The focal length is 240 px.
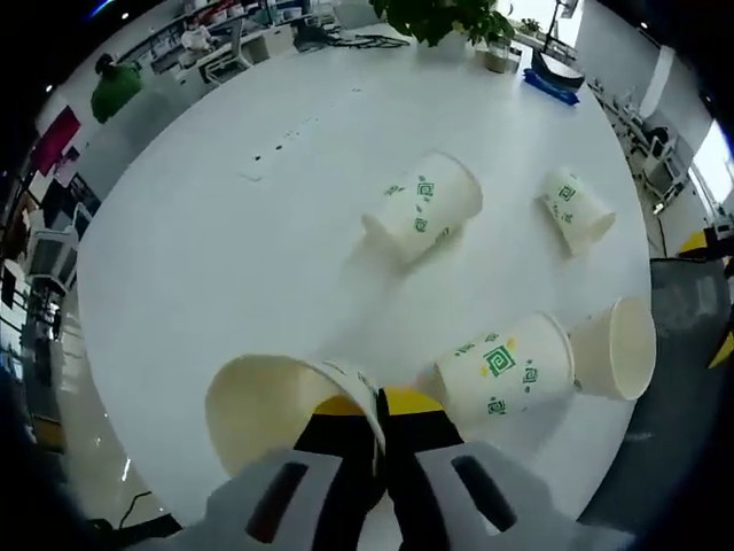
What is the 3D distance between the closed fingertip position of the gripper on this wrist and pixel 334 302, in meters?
0.09

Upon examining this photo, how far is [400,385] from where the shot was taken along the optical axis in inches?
6.81

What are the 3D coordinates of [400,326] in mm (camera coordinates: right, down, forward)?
(22, 40, 191)

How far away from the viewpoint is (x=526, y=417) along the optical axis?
0.15 m

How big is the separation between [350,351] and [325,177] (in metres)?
0.19

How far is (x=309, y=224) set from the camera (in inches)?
9.14

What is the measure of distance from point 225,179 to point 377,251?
245 mm

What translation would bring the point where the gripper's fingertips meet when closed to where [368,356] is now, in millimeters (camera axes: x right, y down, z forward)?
(-1, 12, 58)

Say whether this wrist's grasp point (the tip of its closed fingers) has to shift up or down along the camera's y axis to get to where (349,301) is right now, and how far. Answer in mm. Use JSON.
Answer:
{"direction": "up", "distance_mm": 30}

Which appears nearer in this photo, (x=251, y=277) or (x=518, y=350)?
(x=518, y=350)

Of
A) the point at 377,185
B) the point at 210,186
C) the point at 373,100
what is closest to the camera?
the point at 377,185

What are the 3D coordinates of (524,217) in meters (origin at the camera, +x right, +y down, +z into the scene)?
(0.168, -0.065, 0.227)

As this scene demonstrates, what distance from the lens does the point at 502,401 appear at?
115 mm

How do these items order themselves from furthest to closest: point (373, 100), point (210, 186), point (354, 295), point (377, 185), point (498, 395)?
point (373, 100) > point (210, 186) > point (377, 185) > point (354, 295) > point (498, 395)

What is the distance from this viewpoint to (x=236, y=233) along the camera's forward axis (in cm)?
23.4

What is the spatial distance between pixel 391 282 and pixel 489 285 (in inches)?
3.47

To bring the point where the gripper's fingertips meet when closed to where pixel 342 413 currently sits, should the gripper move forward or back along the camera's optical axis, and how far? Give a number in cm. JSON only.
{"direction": "back", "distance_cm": 4.1}

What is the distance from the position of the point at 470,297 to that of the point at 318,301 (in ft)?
0.43

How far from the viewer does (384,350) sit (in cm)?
18.4

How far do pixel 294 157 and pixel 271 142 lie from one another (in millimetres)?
67

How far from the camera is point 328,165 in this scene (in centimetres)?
26.4

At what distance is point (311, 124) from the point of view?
307 mm

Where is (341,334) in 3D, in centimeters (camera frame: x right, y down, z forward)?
(-2.6, 4.7, 19.0)

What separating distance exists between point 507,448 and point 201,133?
0.69 m

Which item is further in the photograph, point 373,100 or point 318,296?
point 373,100

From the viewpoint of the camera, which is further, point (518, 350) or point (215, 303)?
point (215, 303)

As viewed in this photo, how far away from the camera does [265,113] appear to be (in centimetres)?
34.2
